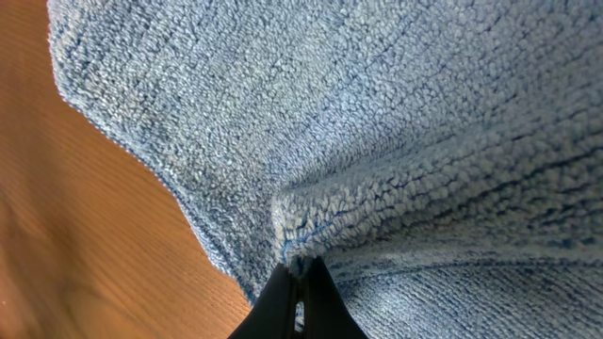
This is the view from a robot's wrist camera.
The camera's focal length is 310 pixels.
- camera to the point at (69,146) distance pls
- 7.7 inches.
- The point at (364,33): less than 8 inches from camera?
- Yep.
- Quick check: how far is the point at (99,278) from the point at (519,288)?
- 9.6 inches.
- Is the point at (519,288) nearer to the point the photo was taken from than the point at (99,278)?
- Yep.
